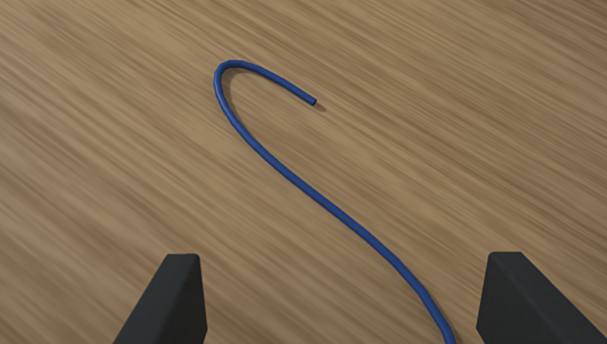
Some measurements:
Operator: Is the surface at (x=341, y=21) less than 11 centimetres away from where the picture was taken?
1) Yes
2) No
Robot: 2) No
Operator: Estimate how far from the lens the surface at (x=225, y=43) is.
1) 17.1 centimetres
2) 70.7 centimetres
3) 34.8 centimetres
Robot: 1) 17.1 centimetres
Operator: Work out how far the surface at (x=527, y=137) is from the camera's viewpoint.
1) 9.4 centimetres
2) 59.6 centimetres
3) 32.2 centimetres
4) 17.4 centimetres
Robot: 4) 17.4 centimetres
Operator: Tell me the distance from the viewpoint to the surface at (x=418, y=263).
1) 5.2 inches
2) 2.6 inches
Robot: 1) 5.2 inches
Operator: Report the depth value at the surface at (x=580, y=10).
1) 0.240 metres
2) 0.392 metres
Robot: 1) 0.240 metres
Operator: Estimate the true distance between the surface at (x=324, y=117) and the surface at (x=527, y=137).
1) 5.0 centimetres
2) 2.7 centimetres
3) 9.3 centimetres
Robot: 3) 9.3 centimetres
